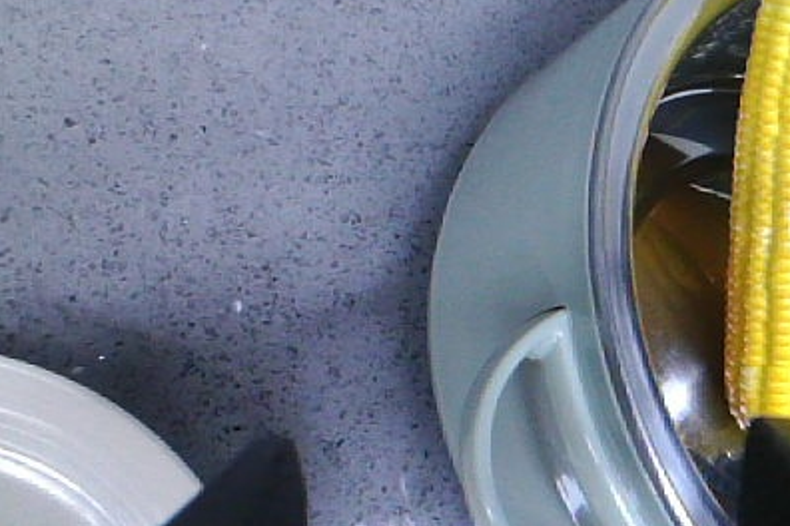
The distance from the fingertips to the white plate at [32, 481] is 8 inches.
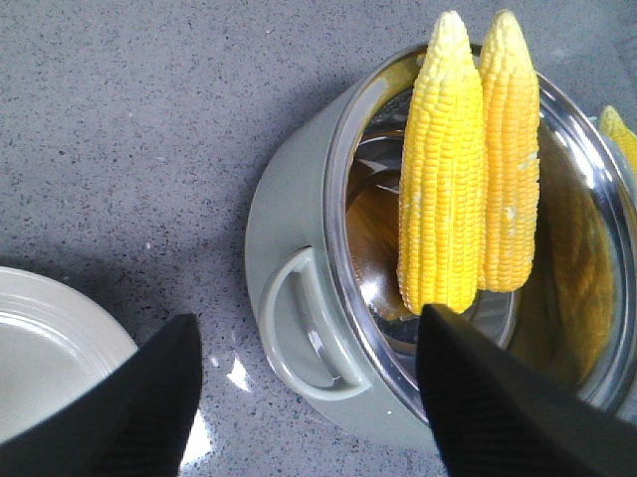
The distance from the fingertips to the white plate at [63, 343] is 8 inches.
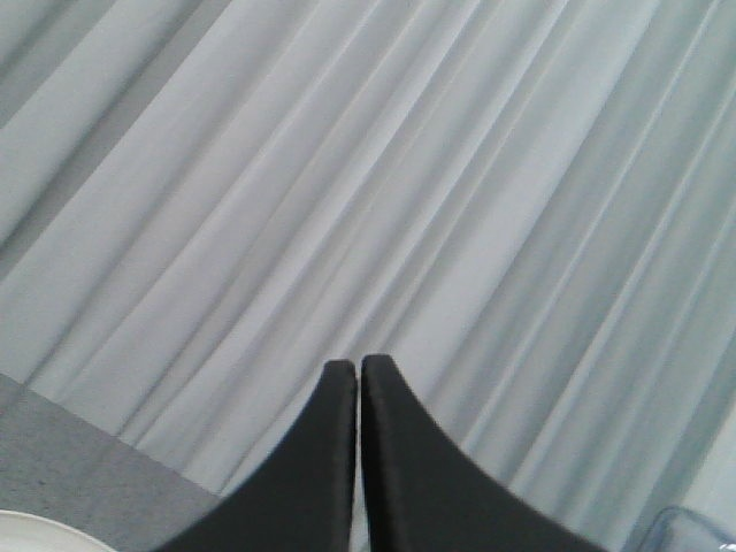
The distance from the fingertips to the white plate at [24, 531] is 15 inches.
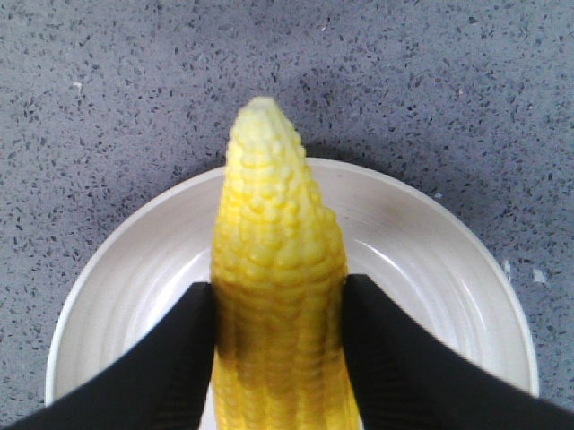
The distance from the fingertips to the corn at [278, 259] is 1 inch.
